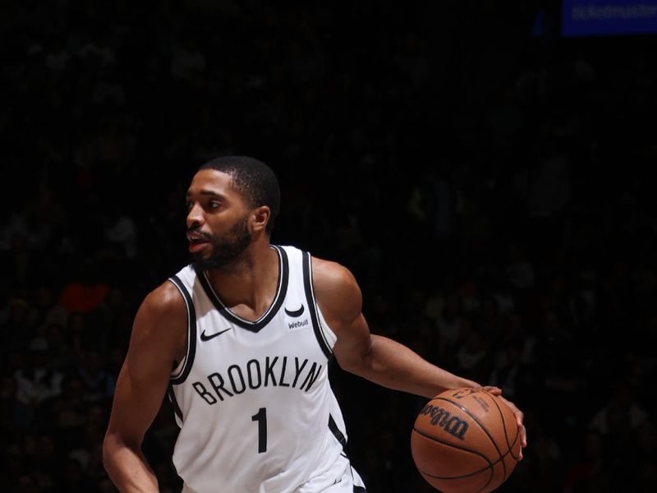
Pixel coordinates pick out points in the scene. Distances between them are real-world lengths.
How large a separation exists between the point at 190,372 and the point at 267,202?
2.11 ft

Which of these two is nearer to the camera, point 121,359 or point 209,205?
point 209,205

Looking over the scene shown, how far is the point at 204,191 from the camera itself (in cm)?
653

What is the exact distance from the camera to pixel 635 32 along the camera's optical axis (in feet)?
51.6

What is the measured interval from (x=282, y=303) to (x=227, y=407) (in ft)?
1.39

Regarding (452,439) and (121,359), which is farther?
(121,359)

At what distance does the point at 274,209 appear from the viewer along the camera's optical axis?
692 centimetres

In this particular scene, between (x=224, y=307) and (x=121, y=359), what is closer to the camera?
(x=224, y=307)

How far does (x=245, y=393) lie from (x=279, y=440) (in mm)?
259

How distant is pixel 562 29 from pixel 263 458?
9.95 meters

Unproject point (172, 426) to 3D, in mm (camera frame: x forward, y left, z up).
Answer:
(15656, 1194, -1370)

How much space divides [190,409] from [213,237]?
0.61 m

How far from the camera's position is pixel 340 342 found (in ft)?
24.6

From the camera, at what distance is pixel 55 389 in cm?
1609

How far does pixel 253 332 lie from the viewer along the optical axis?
263 inches

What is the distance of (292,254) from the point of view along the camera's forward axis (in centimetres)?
719

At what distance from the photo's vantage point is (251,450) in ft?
22.1

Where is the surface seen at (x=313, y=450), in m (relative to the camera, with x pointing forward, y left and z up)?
(6.96, 0.05, -0.69)

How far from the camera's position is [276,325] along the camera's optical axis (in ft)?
22.1

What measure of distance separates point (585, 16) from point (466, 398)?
9302mm

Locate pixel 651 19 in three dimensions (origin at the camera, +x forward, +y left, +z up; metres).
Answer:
(15.65, -2.47, 1.73)
